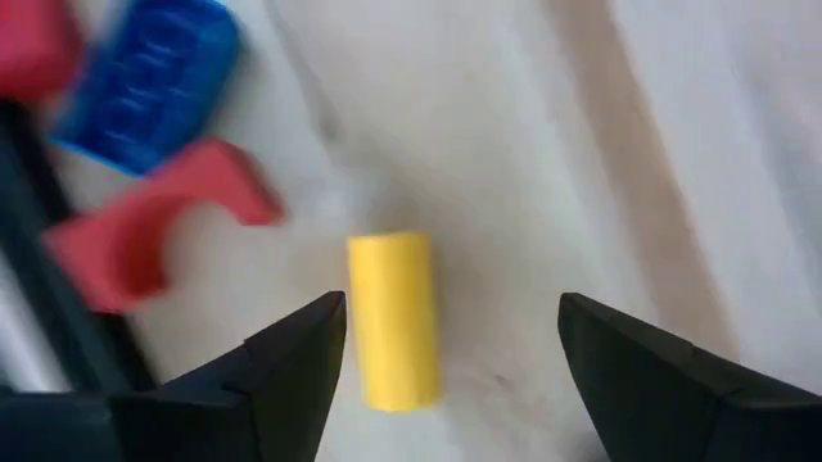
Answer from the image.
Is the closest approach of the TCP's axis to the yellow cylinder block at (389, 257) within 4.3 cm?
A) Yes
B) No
A) Yes
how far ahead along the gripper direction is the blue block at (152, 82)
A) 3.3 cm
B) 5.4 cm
B) 5.4 cm
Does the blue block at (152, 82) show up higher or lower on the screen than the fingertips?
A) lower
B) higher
B) higher
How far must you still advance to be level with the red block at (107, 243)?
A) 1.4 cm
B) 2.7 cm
B) 2.7 cm
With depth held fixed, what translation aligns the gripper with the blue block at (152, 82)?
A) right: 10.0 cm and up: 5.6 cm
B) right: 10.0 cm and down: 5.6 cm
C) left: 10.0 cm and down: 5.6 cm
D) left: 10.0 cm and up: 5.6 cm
D) left: 10.0 cm and up: 5.6 cm
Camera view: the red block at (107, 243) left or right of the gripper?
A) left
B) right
A) left
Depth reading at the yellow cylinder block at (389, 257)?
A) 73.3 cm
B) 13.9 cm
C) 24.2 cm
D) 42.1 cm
B) 13.9 cm
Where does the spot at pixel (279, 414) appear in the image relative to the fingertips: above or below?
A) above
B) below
B) below
